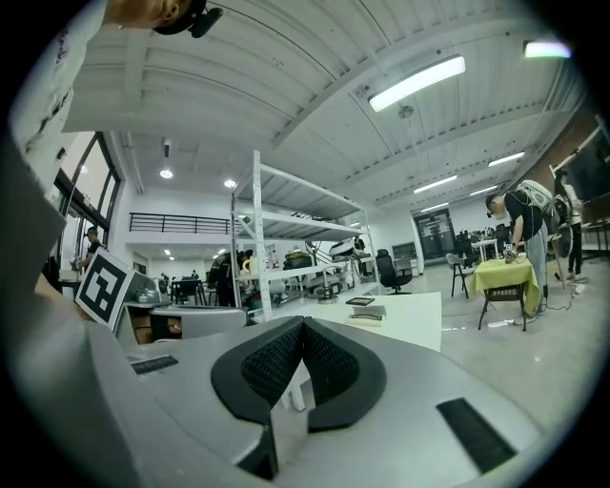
Give an estimate of the distance between the spot at pixel (371,324) and the spot at pixel (305,163).
Options: 1.2 m | 1.8 m | 0.8 m | 2.7 m
2.7 m
From this vantage point, how far off is the spot at pixel (404,172)?
Options: 2.8 m | 6.0 m
2.8 m
At what distance from the camera does the spot at pixel (305,163) appear?
Options: 5.0 m | 0.6 m | 1.2 m | 2.5 m
2.5 m
depth of the spot at pixel (402,132)
Options: 0.4 m | 0.6 m | 1.1 m | 1.7 m
1.7 m
